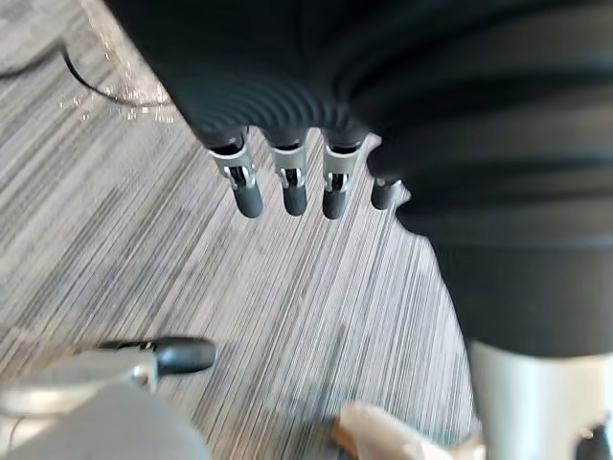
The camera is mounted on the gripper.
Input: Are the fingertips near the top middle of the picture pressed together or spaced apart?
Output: They are spaced apart, with gaps between them.
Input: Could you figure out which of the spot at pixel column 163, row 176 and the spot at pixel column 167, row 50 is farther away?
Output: the spot at pixel column 163, row 176
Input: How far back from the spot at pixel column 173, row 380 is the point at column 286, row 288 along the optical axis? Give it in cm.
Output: 13.1 cm
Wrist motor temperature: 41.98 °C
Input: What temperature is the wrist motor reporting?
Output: 41.98 °C
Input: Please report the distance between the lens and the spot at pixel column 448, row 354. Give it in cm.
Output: 75.3 cm
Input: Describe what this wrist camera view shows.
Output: A black robotic hand with grey metal finger joints fills the upper part of the view, over a surface with grey streaks. A dark cable and something clear and shiny are at the upper left. Along the bottom are a pale mechanical part with a dark rounded tip and a blurry cream-coloured object.
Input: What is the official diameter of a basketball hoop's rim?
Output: 18 inches (about 46 cm)
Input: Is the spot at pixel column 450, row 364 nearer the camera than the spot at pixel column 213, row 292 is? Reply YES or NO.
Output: NO
